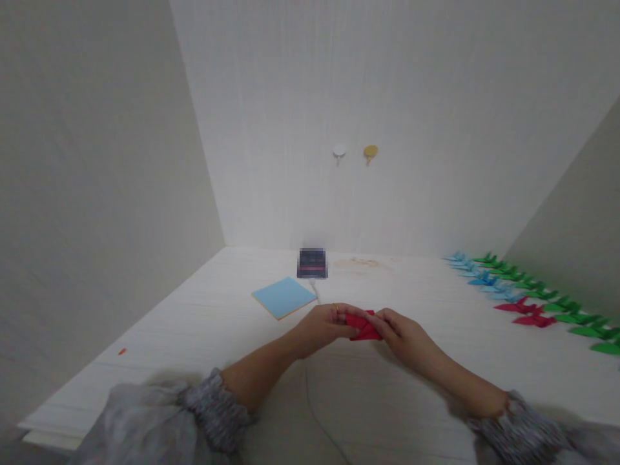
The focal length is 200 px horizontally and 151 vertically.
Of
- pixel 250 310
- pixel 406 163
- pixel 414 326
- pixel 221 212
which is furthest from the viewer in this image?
pixel 221 212

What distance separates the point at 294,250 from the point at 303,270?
12.8 centimetres

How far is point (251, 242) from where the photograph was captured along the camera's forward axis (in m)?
0.65

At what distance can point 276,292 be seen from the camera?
1.459 feet

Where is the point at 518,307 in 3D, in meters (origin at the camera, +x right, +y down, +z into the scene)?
(0.419, 0.200, 0.431)

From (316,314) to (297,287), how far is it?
0.593 feet

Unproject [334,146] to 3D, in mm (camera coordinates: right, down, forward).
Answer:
(55, -266, 470)

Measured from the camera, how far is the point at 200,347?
1.031 ft

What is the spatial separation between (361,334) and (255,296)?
23.3 centimetres

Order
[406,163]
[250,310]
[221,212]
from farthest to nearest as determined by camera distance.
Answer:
[221,212] → [406,163] → [250,310]

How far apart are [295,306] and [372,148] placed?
487 millimetres

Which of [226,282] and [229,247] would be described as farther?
[229,247]

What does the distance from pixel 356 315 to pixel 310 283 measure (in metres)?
0.18

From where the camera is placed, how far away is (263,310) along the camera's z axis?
0.39 m

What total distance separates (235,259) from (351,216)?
373 mm

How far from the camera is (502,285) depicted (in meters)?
0.49

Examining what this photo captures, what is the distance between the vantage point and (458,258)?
0.61 meters

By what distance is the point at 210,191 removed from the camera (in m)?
0.56

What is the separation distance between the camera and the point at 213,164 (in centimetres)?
51.5

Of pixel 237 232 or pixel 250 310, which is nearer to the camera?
pixel 250 310

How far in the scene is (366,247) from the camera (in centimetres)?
61.6

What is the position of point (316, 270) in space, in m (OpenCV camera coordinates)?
(0.016, 0.132, 0.534)
